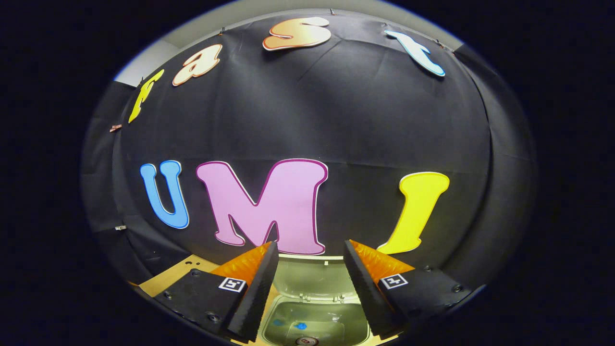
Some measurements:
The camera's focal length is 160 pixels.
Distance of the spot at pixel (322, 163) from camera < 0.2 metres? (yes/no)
no
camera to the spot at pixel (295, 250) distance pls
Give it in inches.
It's about 15.5 inches away.
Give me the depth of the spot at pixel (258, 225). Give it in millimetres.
Somewhere near 377 millimetres.
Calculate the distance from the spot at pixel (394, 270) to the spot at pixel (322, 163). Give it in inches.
My estimate is 10.4 inches.
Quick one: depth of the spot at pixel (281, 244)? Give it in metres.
The spot at pixel (281, 244) sits about 0.391 metres away.
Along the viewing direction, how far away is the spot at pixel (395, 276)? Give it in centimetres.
About 6.2 centimetres.
